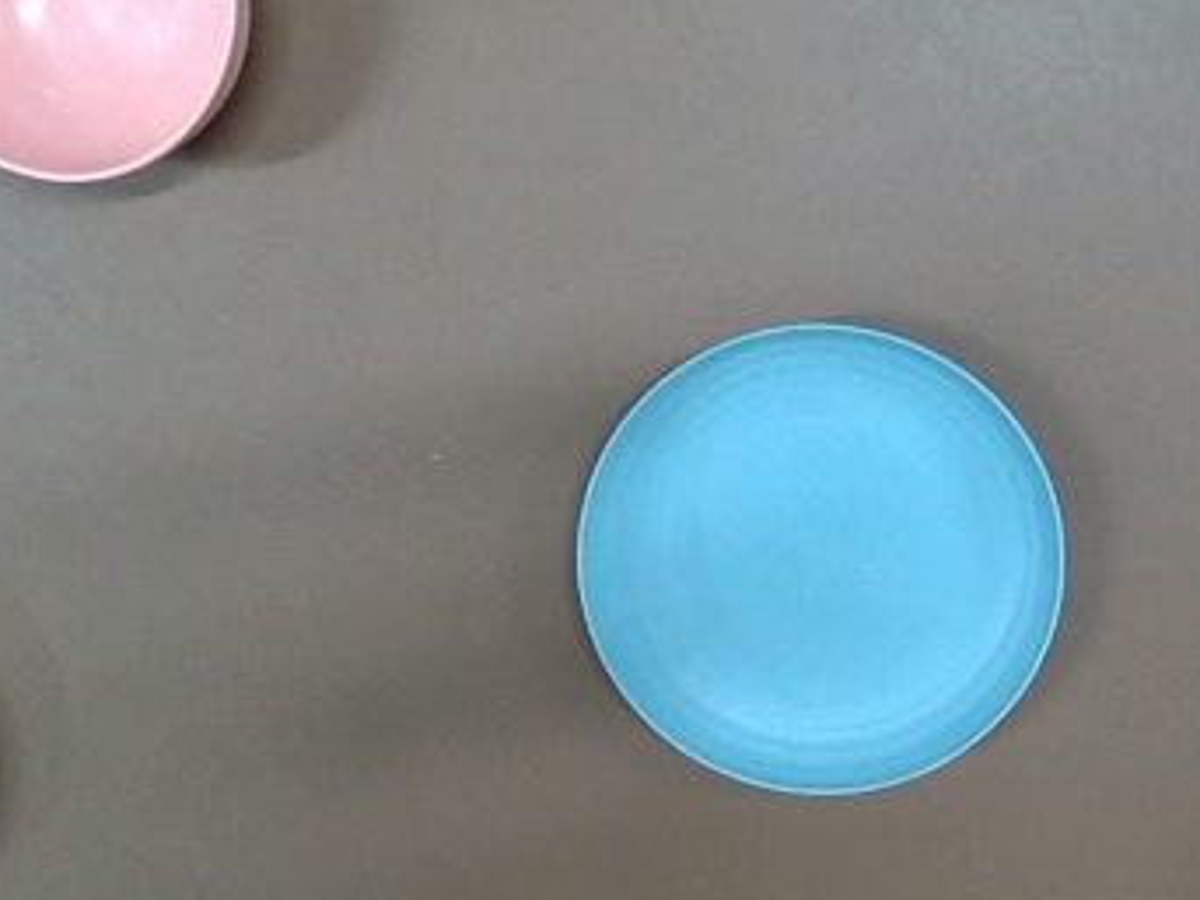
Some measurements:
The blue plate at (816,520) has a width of 20.1 centimeters.
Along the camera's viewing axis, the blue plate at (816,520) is 57.0 centimeters out.
